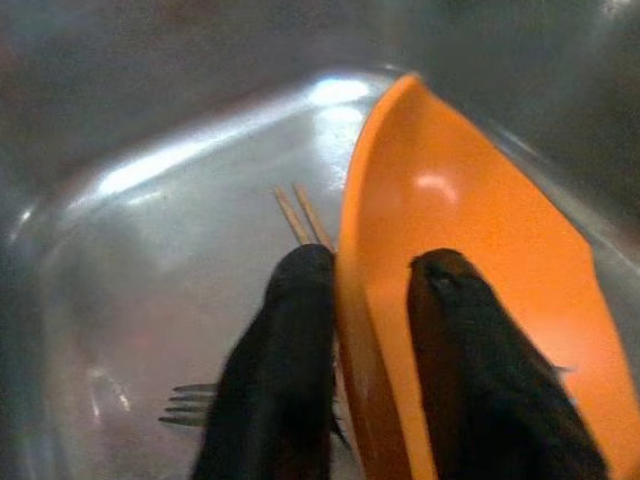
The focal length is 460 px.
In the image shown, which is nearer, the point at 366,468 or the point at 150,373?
the point at 366,468

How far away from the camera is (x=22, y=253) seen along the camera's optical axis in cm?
25.9

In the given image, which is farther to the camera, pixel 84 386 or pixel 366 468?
pixel 84 386

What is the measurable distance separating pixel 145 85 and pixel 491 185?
0.735 ft

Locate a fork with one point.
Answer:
(194, 403)

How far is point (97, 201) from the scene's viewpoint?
293 millimetres

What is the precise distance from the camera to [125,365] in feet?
0.79

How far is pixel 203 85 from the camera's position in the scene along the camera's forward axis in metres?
0.30

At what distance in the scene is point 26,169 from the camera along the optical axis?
0.26 metres

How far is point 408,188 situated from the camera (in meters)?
0.13

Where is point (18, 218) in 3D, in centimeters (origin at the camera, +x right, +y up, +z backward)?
(-17.0, 1.2, -26.2)

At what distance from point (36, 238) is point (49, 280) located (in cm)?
2.7

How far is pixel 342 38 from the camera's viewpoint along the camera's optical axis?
1.049 feet

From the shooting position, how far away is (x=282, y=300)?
0.08 m

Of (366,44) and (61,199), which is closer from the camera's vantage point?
(61,199)

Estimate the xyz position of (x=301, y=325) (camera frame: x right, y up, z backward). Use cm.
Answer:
(-0.3, -1.3, -7.0)

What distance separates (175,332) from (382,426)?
19.3 centimetres
